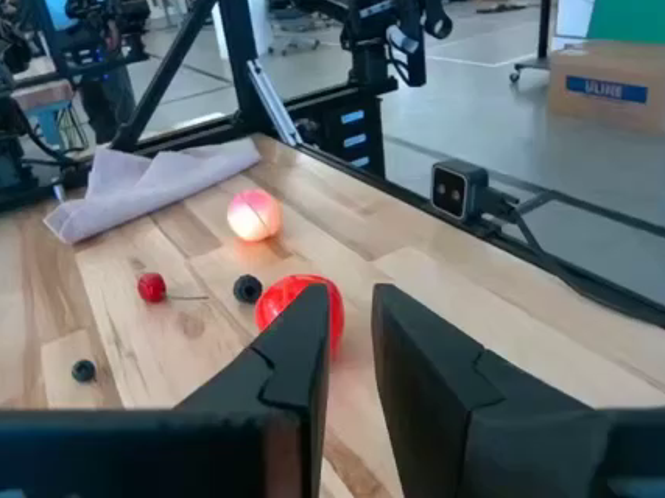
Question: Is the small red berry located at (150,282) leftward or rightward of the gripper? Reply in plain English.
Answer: From the hand's current position, the small red berry located at (150,282) is to the left.

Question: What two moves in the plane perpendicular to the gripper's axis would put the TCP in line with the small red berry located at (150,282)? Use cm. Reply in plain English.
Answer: To line the gripper up with the small red berry located at (150,282) in its own frame, it should move 14.3 cm to the left and 13.1 cm down.

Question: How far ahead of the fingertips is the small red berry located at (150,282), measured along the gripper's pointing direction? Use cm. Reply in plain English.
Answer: Counting only the direction the gripper points, the small red berry located at (150,282) is ahead of the jaw tips by 27.2 cm.

